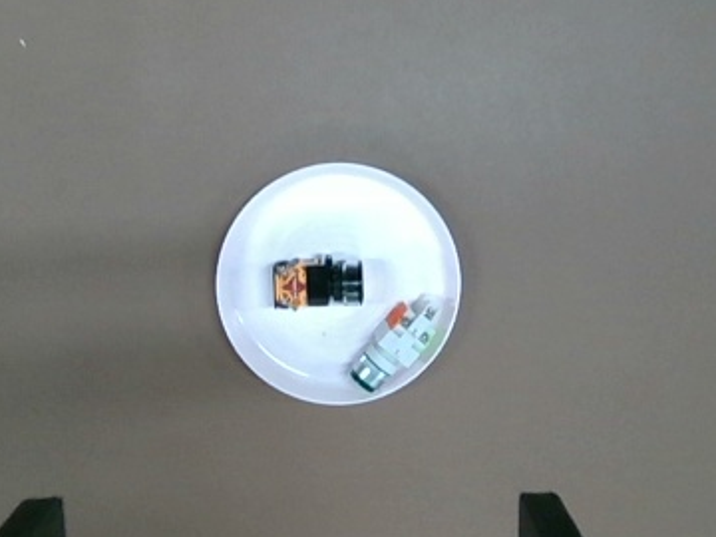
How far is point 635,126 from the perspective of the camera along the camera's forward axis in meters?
0.589

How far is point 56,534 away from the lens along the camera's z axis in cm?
14.6

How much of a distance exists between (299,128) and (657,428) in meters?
0.372

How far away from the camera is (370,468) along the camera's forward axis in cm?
62.0

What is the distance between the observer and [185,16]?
22.01 inches

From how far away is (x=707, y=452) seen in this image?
63.3 cm

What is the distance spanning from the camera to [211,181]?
0.580 metres

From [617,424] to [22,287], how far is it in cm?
47.9

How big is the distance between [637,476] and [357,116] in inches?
14.42

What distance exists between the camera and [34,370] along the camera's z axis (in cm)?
59.5

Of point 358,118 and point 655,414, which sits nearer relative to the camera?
point 358,118

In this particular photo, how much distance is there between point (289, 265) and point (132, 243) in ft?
0.402

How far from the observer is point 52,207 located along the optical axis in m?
0.576

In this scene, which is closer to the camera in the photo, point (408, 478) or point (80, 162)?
point (80, 162)

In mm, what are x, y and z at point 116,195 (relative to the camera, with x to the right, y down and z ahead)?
(-183, -55, 577)

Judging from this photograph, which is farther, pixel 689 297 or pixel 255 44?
pixel 689 297

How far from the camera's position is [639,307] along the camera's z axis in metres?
0.611

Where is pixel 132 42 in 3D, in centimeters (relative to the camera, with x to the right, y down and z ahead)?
(-16.8, -16.8, 56.0)

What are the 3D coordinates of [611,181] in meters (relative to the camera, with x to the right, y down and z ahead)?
(0.195, -0.067, 0.595)

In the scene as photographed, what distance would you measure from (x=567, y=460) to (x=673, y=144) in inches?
10.35

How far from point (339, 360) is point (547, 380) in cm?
16.6
